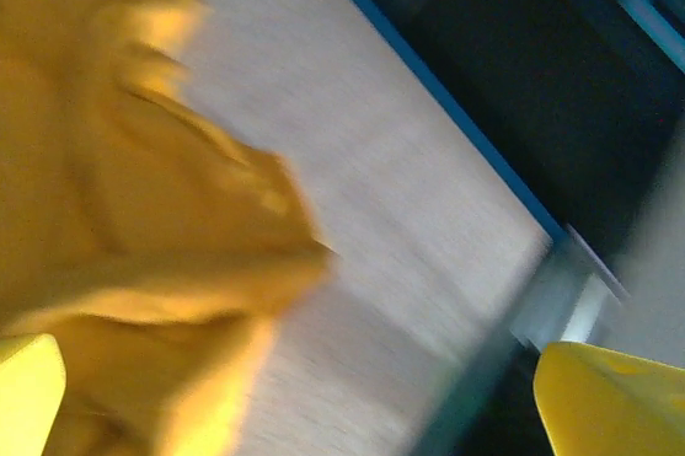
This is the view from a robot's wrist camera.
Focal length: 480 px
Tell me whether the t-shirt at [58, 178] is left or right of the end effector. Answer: Left
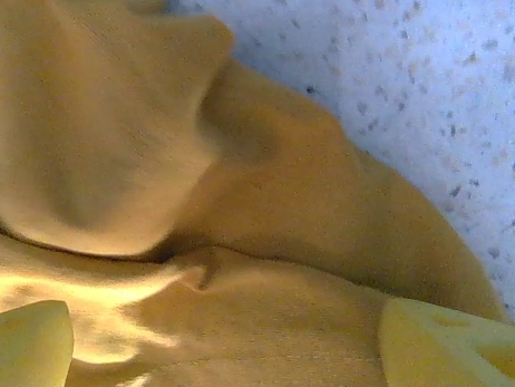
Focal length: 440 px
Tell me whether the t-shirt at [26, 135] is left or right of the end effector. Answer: Left
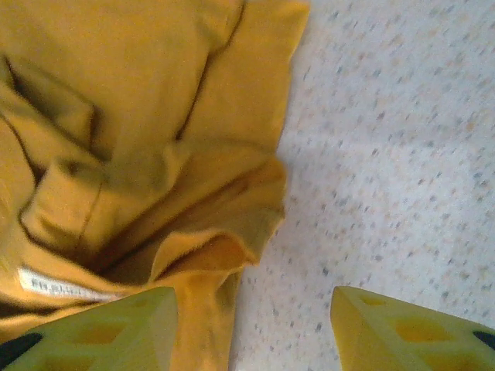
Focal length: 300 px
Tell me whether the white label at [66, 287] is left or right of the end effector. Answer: Left
